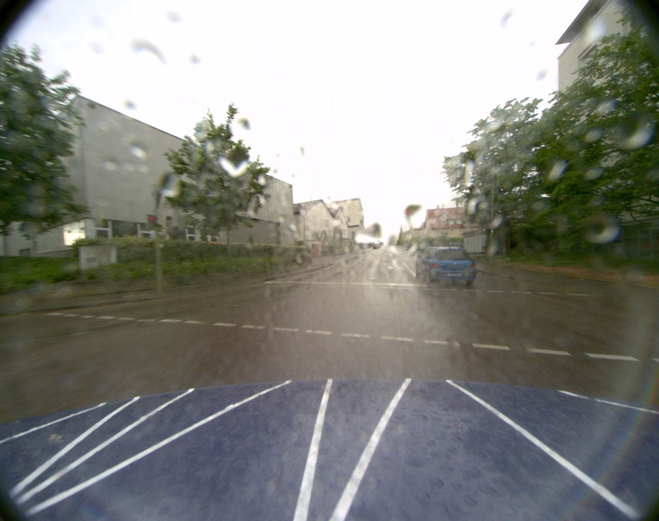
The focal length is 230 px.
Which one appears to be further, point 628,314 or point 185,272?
point 185,272

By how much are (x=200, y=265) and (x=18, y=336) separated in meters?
6.67

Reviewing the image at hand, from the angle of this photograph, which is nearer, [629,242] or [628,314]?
[628,314]

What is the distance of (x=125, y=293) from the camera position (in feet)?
30.4

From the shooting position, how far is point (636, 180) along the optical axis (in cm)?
740

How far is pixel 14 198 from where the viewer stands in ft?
30.6

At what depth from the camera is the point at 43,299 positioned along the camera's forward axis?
8302 mm

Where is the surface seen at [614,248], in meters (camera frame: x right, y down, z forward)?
(15.94, -0.81, 12.98)

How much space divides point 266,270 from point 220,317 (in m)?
8.73

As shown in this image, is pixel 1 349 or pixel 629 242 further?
pixel 629 242

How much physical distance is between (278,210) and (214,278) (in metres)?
21.8

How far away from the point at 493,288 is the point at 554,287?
198 centimetres

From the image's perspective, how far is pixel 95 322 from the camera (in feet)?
19.6

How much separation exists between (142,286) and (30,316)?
307cm

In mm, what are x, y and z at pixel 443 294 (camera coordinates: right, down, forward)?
(3759, 1056, 7736)

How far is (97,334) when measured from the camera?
5.12 metres

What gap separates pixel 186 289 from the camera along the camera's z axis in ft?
33.8

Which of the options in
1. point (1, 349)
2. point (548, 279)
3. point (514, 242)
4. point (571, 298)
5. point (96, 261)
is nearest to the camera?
point (1, 349)

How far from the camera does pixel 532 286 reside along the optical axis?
8852 millimetres

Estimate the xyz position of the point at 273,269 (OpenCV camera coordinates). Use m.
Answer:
(-3.66, 0.43, 14.89)

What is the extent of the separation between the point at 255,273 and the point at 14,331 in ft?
28.6

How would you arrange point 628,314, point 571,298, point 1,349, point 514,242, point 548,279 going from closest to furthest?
1. point 1,349
2. point 628,314
3. point 571,298
4. point 548,279
5. point 514,242

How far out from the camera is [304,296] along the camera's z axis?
8.15 m
